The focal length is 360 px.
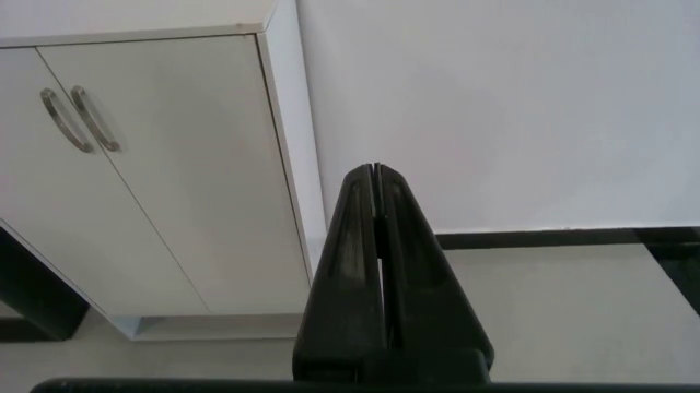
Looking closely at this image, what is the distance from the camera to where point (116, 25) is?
0.41m

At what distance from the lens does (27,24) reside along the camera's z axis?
420 millimetres

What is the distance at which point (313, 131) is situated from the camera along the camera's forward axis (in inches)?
32.95

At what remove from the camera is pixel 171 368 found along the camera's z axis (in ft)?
2.85

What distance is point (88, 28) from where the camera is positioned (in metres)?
0.41

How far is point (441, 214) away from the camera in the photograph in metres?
1.08
